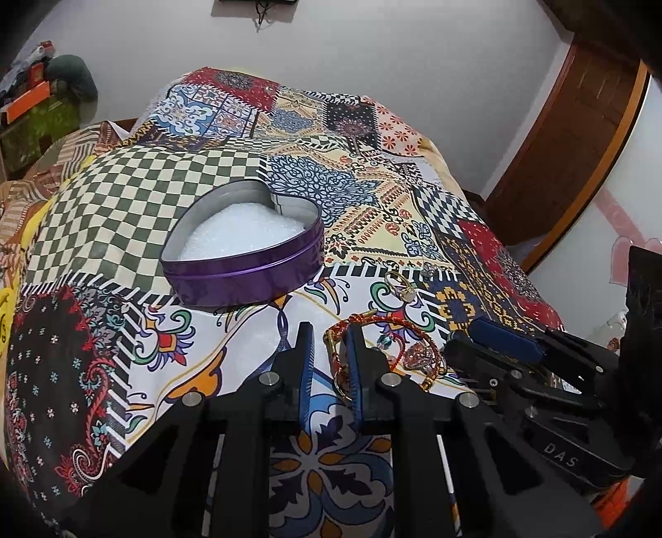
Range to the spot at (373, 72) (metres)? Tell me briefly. The range from the camera to the spot at (373, 72) is 1.101 metres.
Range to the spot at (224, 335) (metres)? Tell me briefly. The range from the camera to the spot at (224, 335) is 0.127 metres.
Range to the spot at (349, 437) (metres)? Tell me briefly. The range from the camera to the spot at (349, 437) is 0.089 metres.
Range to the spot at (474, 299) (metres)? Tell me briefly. The range from the camera to the spot at (474, 299) is 0.186 metres.
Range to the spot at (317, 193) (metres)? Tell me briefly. The range from the camera to the spot at (317, 193) is 0.257 metres.
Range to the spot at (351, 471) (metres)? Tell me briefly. The range from the camera to the spot at (351, 471) is 0.074 metres.
